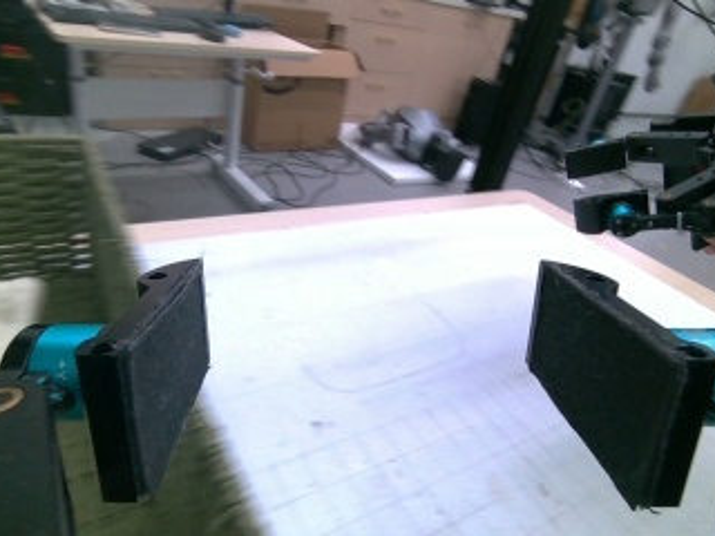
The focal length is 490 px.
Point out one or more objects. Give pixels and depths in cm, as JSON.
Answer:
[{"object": "worktop", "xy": [385, 336], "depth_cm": 40.7}]

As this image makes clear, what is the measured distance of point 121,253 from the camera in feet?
0.76

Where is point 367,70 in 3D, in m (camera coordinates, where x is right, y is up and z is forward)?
(0.055, 1.214, 2.983)

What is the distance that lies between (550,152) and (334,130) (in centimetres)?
164.4

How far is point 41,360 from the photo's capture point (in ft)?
0.24

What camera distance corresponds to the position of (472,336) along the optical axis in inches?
17.06

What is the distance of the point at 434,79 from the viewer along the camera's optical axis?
128.75 inches

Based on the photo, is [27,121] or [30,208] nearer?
[30,208]

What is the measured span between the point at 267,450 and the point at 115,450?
240 mm

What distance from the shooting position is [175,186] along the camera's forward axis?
2.00 metres

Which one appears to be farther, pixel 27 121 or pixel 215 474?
pixel 27 121

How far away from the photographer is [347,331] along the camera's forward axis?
400 mm

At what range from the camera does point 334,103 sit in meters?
2.60

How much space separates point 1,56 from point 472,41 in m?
2.73

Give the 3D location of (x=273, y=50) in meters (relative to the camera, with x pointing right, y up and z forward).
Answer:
(-0.270, 0.696, 1.530)

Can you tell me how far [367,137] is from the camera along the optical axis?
9.232ft

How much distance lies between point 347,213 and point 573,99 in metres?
3.74

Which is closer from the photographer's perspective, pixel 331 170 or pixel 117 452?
pixel 117 452
